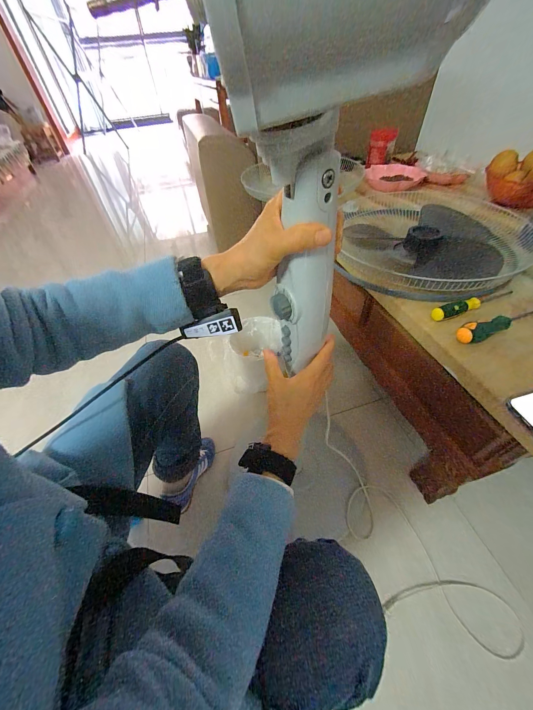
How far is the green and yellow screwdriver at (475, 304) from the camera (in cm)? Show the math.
Edge pixels: (430, 313), (511, 293)
Actual span across the view ≈ 16.2 cm
Apparent span = sqrt((511 - 430)^2 + (313 - 293)^2) = 83 px
Focal length ≈ 270 px
Distance = focal length * actual span / apparent span = 270 * 16.2 / 83 = 52.7 cm
